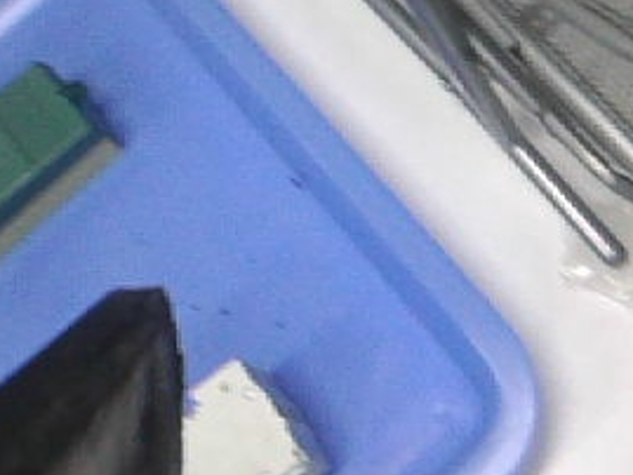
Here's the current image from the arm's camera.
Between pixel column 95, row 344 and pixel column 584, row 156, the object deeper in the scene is pixel column 584, row 156.
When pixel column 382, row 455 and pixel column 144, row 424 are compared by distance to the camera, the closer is pixel column 144, row 424.
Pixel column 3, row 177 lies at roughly 471 millimetres from the camera.
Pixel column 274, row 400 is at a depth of 417 millimetres.
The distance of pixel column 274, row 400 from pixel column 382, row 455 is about 46 millimetres.
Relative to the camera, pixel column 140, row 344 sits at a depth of 108 millimetres.
